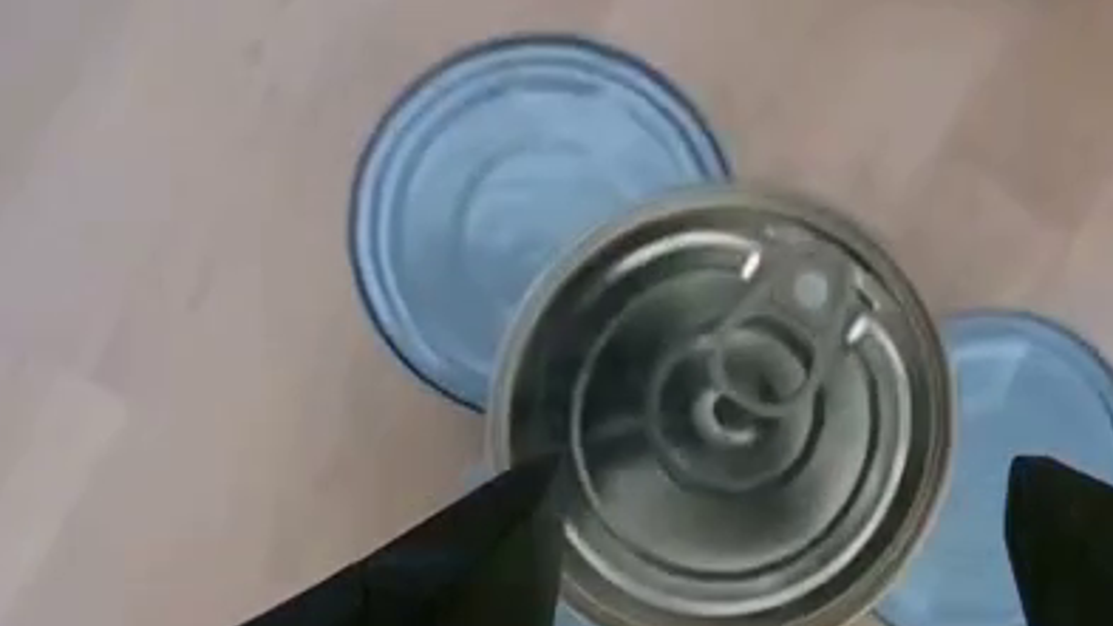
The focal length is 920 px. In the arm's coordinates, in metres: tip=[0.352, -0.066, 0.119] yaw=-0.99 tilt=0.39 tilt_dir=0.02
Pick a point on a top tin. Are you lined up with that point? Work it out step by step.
Top tin: pixel (726, 420)
Going straight down, the gripper lands at: (668, 432)
Gap right in the picture ≈ 0.011 m
Gap up in the picture ≈ 0.002 m
Picture right, in the arm's axes = (cos(yaw), sin(yaw)) = (cos(-0.99), sin(-0.99)) = (0.549, -0.836)
Picture up, in the arm's axes = (-sin(yaw), cos(yaw)) = (0.836, 0.549)
Move = gap right × picture right + gap up × picture up = 0.011 × (0.549, -0.836) + 0.002 × (0.836, 0.549) = (0.008, -0.008) m
Goal = tip + move = (0.352, -0.066) + (0.008, -0.008) = (0.360, -0.074) m
Distance to move = √(0.008² + (-0.008)²) = 0.011 m
Lined up (within 0.02 m)? 0.011 < 0.02, so yes
